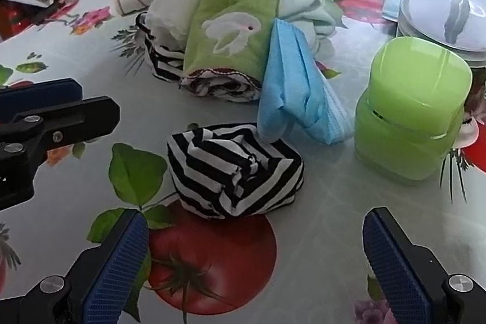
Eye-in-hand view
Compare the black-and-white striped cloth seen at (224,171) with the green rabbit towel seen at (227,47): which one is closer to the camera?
The black-and-white striped cloth.

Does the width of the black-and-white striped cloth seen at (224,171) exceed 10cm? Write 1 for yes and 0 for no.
0

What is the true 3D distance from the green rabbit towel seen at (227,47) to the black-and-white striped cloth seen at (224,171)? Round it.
About 8cm.

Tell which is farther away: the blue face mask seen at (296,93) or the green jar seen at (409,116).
The blue face mask.

